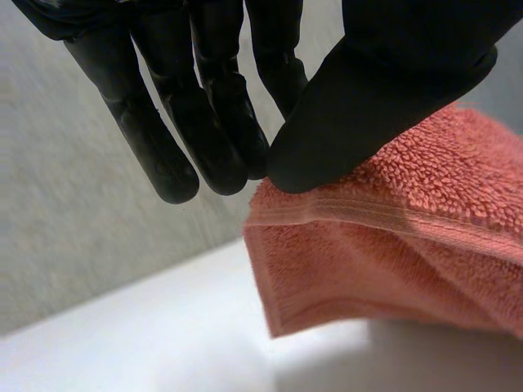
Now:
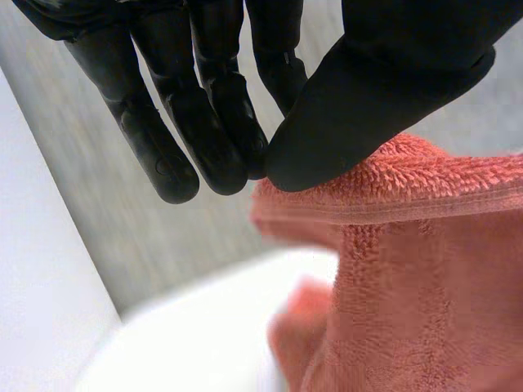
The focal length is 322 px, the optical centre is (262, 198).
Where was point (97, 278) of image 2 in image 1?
out of view
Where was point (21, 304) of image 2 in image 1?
out of view
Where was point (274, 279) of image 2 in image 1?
[95, 327]
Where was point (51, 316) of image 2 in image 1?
out of view
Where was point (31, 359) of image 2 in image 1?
out of view
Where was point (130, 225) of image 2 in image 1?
out of view
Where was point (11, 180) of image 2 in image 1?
out of view
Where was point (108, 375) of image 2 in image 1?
out of view
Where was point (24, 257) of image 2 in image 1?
out of view
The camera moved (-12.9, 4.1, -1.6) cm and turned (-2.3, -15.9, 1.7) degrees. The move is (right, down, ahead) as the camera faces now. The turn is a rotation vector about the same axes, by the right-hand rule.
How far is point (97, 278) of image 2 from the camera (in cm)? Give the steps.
In image 1: out of view, so can't triangulate
Depth by eye ~ 64.5 cm
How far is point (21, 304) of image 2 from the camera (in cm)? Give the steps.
In image 1: out of view, so can't triangulate
Depth by eye ~ 43.5 cm
